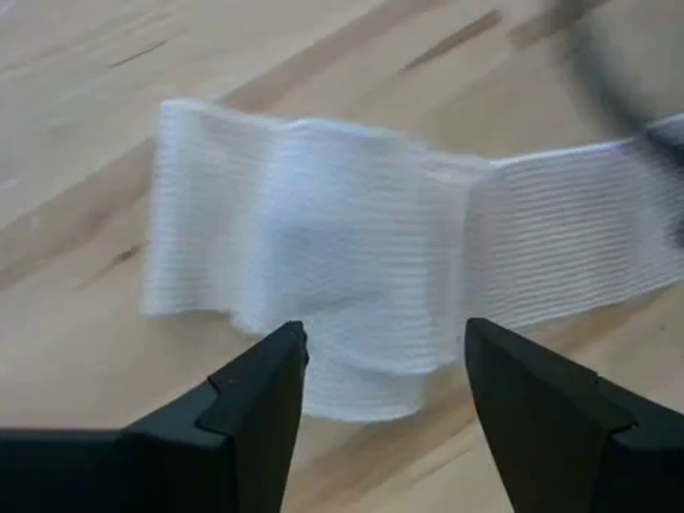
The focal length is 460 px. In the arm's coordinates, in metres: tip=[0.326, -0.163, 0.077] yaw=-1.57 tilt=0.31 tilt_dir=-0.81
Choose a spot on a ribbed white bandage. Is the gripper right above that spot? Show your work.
Ribbed white bandage: at (359, 234)
Where the gripper would land: (327, 287)
Error right in the image ≈ 0.012 m
Error up in the image ≈ 0.020 m
Image right, in the arm's axes = (cos(yaw), sin(yaw)) = (cos(-1.57), sin(-1.57)) = (0.001, -1.000)
Image up, in the arm's axes = (-sin(yaw), cos(yaw)) = (1.000, 0.001)
Move = error right × image right + error up × image up = 0.012 × (0.001, -1.000) + 0.020 × (1.000, 0.001) = (0.020, -0.012) m
Goal = tip + move = (0.326, -0.163) + (0.020, -0.012) = (0.346, -0.175) m
Length of the move = √(0.020² + (-0.012)²) = 0.023 m
Lined up (within 0.02 m)? 0.023 ≥ 0.02, so no
